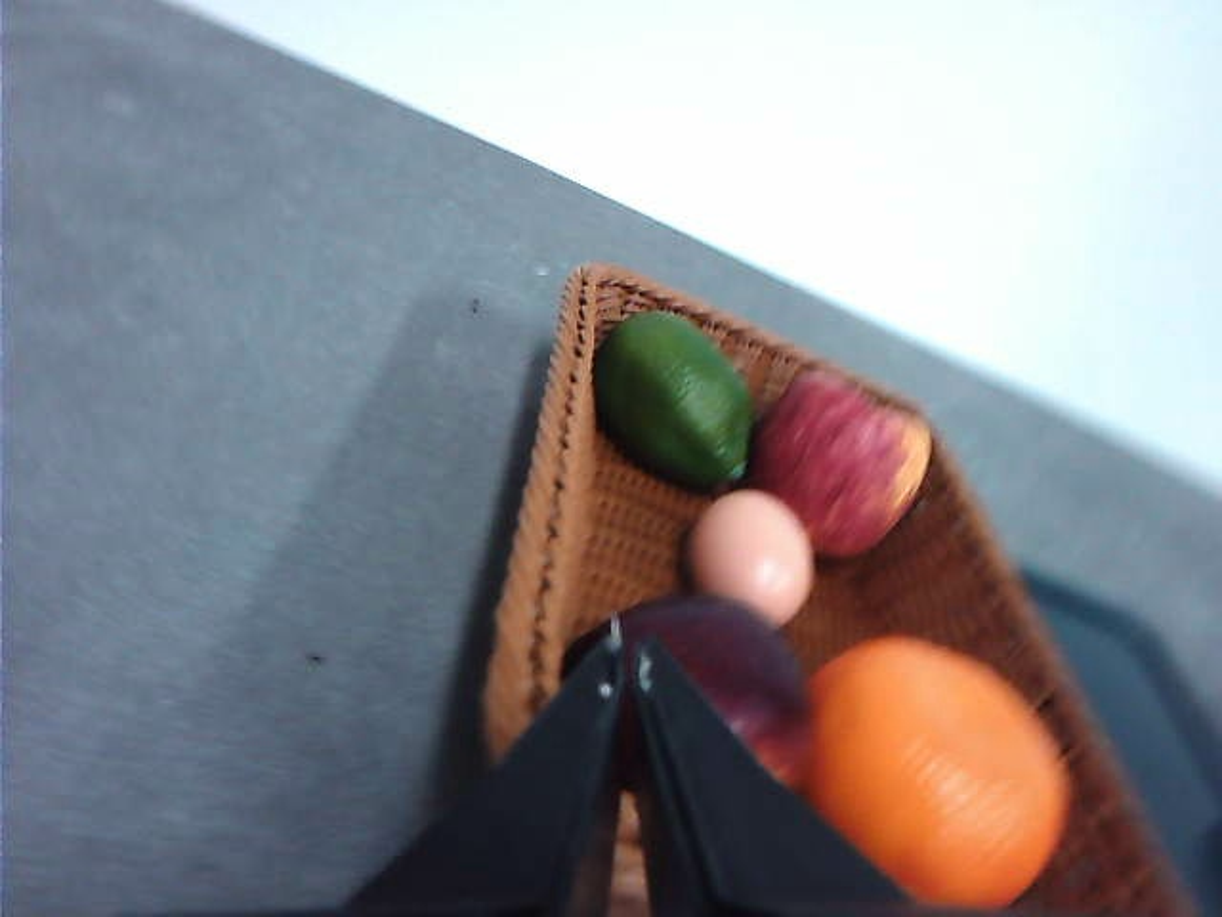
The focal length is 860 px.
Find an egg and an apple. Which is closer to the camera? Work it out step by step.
Egg: pixel (751, 554), depth ≈ 29.8 cm
Apple: pixel (841, 459), depth ≈ 34.6 cm
Comparison: 29.8 < 34.6
Answer: egg
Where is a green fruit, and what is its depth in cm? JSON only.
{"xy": [674, 398], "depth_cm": 35.3}
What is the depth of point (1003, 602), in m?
0.33
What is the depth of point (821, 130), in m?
0.68
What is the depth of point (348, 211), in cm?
46.9
